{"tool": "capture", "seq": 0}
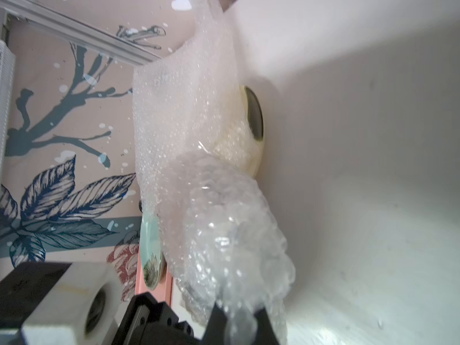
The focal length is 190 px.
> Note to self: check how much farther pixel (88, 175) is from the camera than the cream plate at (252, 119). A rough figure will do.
Compared with the cream plate at (252, 119), pixel (88, 175) is farther from the lens by 35 centimetres.
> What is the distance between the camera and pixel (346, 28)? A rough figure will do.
Measured from the camera, pixel (346, 28) is 16 centimetres away.
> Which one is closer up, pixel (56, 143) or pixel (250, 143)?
For pixel (56, 143) versus pixel (250, 143), closer to the camera is pixel (250, 143).
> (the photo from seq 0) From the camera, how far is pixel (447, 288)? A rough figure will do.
Pixel (447, 288) appears at a camera distance of 10 centimetres.
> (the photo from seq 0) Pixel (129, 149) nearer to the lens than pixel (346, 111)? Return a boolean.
False
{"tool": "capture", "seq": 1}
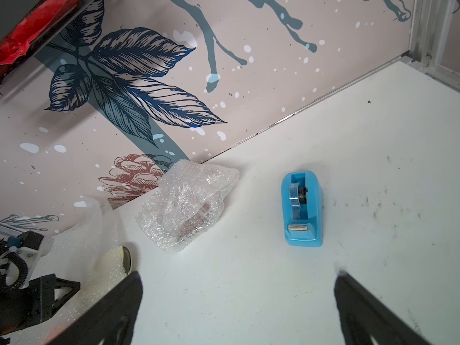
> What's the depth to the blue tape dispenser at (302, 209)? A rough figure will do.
Along the camera's viewing axis, the blue tape dispenser at (302, 209) is 28 centimetres out.
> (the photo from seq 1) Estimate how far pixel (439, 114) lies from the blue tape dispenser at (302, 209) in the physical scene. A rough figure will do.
A string stretched from the blue tape dispenser at (302, 209) to pixel (439, 114) would measure 25 centimetres.
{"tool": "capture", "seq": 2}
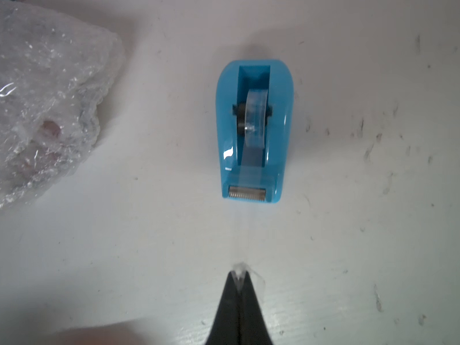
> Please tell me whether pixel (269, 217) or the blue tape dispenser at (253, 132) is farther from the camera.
Comparing how far pixel (269, 217) and the blue tape dispenser at (253, 132) are from the camera, the farther is pixel (269, 217).
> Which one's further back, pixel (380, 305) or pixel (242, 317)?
Comparing pixel (380, 305) with pixel (242, 317), the object at greater depth is pixel (380, 305).
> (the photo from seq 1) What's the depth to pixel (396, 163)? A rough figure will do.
The estimated depth of pixel (396, 163) from the camera is 28 centimetres.
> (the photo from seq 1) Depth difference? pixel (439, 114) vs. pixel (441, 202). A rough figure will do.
Seen from the camera, pixel (439, 114) lies further off than pixel (441, 202) by about 6 centimetres.
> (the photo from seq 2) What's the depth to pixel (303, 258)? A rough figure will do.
Pixel (303, 258) is at a depth of 17 centimetres.
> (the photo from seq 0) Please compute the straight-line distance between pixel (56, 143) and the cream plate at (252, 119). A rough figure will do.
The distance separating pixel (56, 143) and the cream plate at (252, 119) is roughly 57 centimetres.
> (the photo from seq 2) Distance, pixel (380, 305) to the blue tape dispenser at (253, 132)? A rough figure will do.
The distance of pixel (380, 305) from the blue tape dispenser at (253, 132) is about 17 centimetres.
